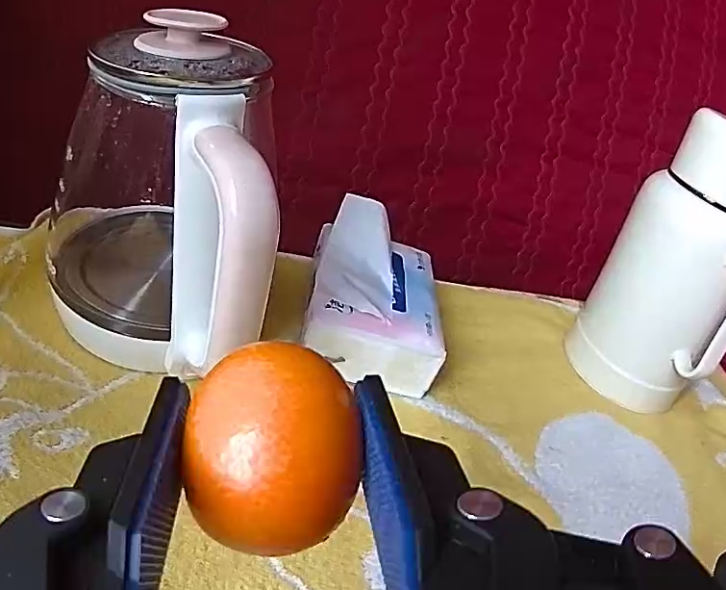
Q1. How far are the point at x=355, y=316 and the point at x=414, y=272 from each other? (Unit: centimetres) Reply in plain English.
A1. roughly 8.6 cm

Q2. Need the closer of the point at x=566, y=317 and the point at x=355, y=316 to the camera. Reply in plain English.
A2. The point at x=355, y=316 is closer to the camera.

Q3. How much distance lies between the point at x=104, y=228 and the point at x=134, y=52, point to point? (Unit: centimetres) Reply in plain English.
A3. It's about 10.2 cm.

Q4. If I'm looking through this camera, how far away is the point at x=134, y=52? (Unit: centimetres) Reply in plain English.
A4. It's 28.2 cm away.

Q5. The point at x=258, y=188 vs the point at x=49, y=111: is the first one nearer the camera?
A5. Yes

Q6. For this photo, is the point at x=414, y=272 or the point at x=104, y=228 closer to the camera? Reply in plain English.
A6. The point at x=104, y=228.

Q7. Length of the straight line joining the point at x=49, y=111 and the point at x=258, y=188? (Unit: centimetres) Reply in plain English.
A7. About 71.9 cm apart.

